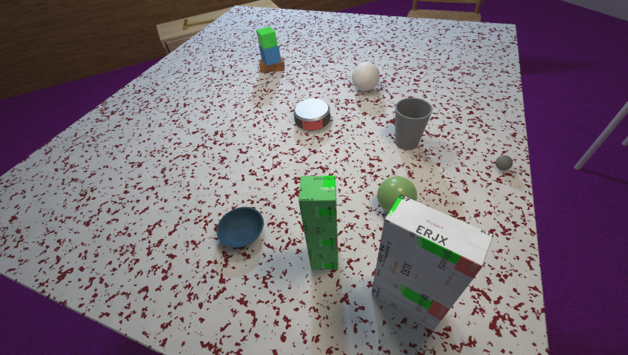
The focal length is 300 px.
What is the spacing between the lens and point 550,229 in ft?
4.56

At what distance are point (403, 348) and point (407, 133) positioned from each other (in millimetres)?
377

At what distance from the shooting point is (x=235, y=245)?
49.3 centimetres

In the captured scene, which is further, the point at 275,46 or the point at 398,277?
the point at 275,46

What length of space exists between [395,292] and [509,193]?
313 millimetres

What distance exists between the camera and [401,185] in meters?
0.49

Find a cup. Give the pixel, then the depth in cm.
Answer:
[411,126], 58.2 cm

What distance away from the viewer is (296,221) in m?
0.54

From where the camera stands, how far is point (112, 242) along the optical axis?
1.770 ft

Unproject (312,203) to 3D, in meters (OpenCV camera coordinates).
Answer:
(-0.001, 0.029, 0.346)

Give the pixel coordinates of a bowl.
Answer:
[240,227]

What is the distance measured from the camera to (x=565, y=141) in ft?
5.74

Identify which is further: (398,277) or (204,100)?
(204,100)

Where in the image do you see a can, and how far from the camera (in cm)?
(312, 115), 68.6 cm

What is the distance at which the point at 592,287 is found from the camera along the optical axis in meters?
1.21

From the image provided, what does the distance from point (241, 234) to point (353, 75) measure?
481mm

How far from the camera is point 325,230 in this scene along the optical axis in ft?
1.27

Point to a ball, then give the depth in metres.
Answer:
(366, 76), 0.742 metres

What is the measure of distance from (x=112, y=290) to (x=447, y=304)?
0.49 m

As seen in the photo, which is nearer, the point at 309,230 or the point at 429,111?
the point at 309,230

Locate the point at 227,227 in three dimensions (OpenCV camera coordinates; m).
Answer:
(-0.152, 0.088, 0.534)
